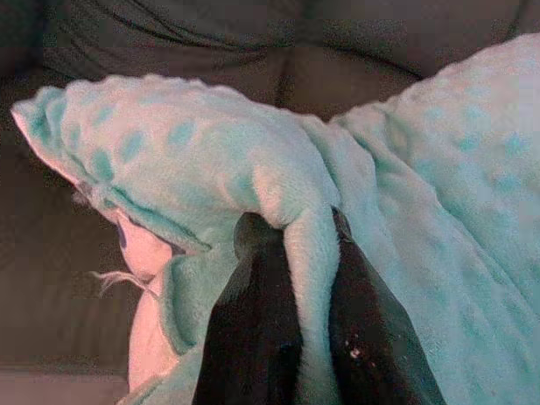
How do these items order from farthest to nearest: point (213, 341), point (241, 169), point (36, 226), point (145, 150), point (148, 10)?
point (148, 10) > point (36, 226) > point (145, 150) > point (241, 169) > point (213, 341)

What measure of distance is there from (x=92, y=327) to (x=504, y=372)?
41.7 cm

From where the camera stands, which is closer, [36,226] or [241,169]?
[241,169]

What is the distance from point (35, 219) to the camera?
1.327 feet

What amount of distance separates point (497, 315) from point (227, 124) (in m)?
0.103

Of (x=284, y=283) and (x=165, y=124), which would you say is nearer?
(x=284, y=283)

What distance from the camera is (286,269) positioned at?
0.068 metres

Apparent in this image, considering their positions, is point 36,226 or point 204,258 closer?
point 204,258

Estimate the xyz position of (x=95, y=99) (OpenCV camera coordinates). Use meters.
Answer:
(-0.063, -0.037, 0.126)

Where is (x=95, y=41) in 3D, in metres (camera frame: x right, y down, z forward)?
(-0.324, -0.299, 0.650)

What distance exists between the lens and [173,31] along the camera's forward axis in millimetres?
662

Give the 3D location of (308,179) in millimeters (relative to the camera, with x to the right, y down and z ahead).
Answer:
(9, -5, 79)

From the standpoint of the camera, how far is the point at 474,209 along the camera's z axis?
13.6 cm

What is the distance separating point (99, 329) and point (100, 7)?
1.810 feet

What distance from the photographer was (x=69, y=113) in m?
0.126

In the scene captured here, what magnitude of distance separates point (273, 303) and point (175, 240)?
0.064 metres

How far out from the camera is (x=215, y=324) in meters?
0.064

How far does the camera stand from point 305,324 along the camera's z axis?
0.061 metres

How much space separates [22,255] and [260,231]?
40.1 centimetres

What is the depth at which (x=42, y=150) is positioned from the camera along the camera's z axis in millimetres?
134

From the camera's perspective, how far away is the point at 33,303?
14.70 inches

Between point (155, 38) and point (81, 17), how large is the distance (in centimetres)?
13.0

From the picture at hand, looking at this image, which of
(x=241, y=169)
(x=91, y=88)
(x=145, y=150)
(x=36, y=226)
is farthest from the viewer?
(x=36, y=226)
